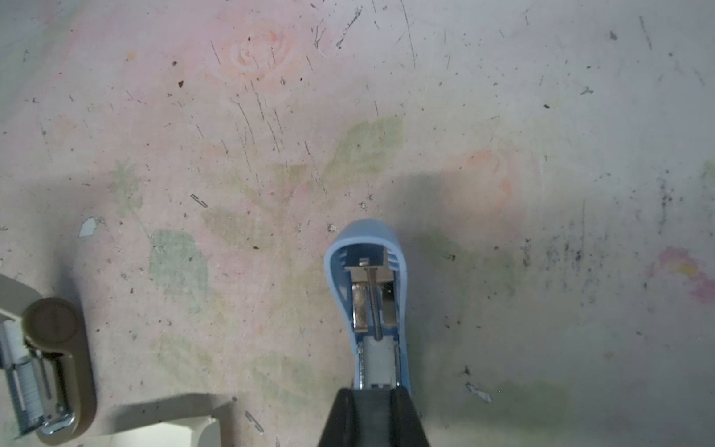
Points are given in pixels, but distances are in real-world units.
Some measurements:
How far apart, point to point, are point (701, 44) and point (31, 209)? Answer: 14.9 inches.
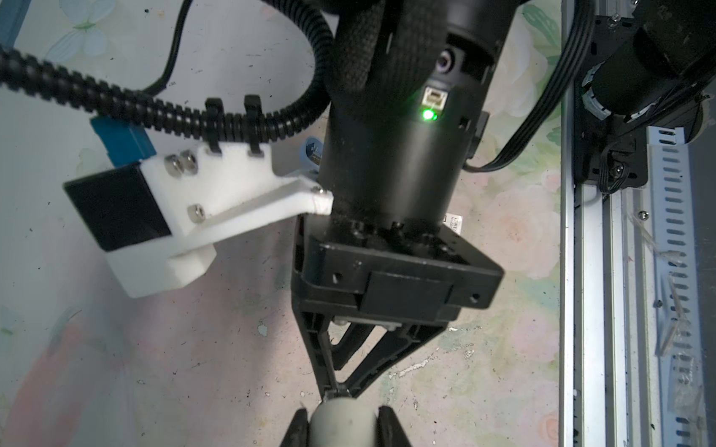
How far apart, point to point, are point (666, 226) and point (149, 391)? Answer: 22.4 inches.
